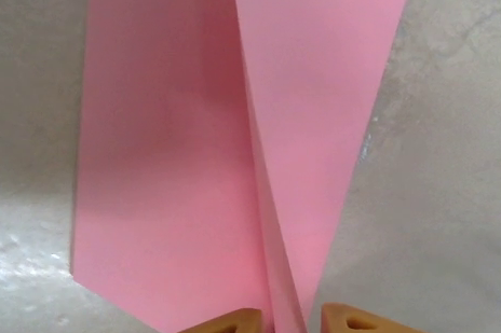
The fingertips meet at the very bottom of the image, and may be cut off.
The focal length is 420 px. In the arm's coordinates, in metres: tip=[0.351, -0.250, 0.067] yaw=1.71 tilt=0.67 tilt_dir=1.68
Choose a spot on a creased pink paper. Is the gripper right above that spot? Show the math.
Creased pink paper: at (161, 129)
Going straight down, the gripper lands at: (193, 228)
Offset right in the picture ~ -0.005 m
Offset up in the picture ~ 0.033 m
Picture right, in the arm's axes = (cos(yaw), sin(yaw)) = (cos(1.71), sin(1.71)) = (-0.139, 0.990)
Picture up, in the arm's axes = (-sin(yaw), cos(yaw)) = (-0.990, -0.139)
Move = offset right * picture right + offset up * picture up = -0.005 * (-0.139, 0.990) + 0.033 * (-0.990, -0.139) = (-0.032, -0.010) m
Goal = tip + move = (0.351, -0.250) + (-0.032, -0.010) = (0.319, -0.260) m
Distance to move = sqrt((-0.032)**2 + (-0.010)**2) = 0.034 m
Lined up (within 0.02 m)? 0.034 >= 0.02, so no
